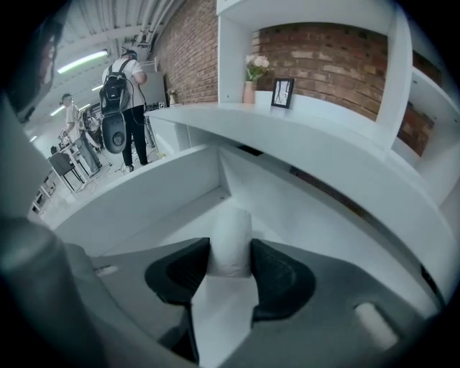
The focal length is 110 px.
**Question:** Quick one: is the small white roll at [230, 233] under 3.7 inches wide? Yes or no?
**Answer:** yes

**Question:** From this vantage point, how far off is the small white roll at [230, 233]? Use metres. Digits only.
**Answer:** 0.096

